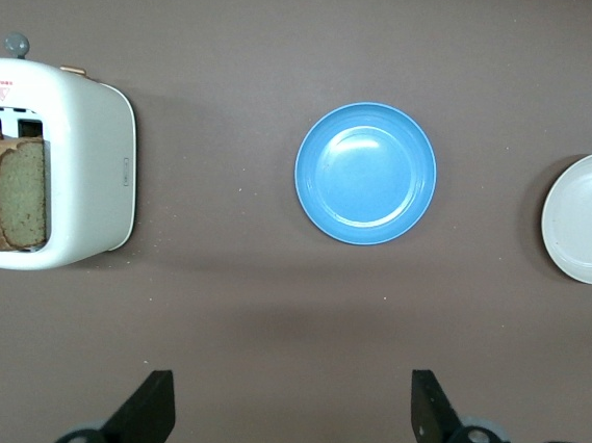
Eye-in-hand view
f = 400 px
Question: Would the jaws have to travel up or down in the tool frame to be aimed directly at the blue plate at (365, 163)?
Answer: up

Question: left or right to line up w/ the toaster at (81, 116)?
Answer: left

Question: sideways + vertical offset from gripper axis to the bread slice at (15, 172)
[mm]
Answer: left 277 mm; up 94 mm

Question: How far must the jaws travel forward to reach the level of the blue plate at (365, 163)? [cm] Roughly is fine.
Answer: 43 cm

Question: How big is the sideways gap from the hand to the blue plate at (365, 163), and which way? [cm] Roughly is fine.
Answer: right 8 cm

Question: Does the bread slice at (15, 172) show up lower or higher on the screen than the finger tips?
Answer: higher

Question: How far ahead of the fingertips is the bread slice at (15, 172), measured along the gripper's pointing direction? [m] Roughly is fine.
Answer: 0.22 m

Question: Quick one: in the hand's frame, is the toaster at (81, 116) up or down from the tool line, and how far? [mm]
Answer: up 156 mm

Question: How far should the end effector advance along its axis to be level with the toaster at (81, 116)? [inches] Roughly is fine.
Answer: 11 in

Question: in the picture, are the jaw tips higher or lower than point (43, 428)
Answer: higher

